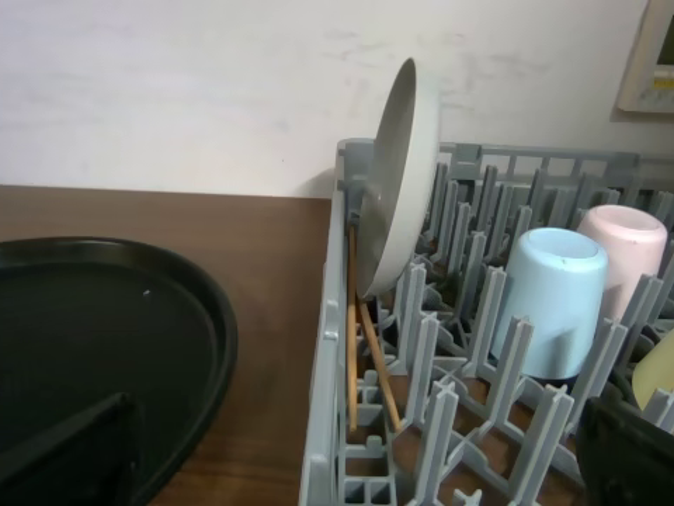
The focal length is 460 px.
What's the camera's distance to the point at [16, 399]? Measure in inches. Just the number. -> 12.5
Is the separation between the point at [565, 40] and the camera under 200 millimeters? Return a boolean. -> False
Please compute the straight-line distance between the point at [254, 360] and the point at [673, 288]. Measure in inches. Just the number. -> 15.4
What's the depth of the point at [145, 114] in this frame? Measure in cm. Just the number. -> 59.3
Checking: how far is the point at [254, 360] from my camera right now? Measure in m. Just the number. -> 0.357
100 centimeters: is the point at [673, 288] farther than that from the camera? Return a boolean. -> False
